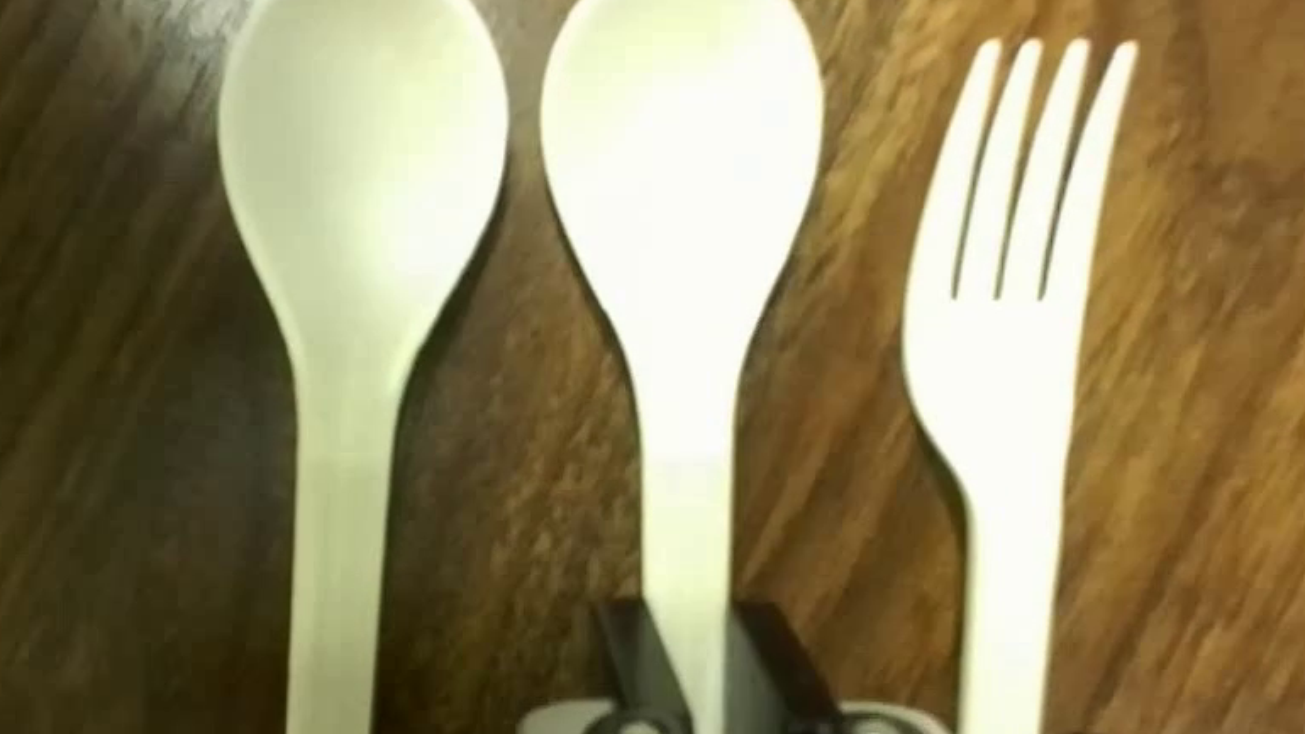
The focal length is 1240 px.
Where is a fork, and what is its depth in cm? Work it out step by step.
Pixel: (1009, 212)
Endpoints: (907, 387), (1071, 410)
Span in pixels = sqrt((1071 - 907)^2 + (410 - 387)^2) = 166 px
Physical span ≈ 2.3 cm
Distance from the camera = focal length * physical span / span in pixels = 1240 * 2.3 / 166 = 17.2 cm
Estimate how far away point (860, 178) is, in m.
0.175
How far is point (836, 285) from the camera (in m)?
0.176
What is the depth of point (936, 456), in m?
0.178
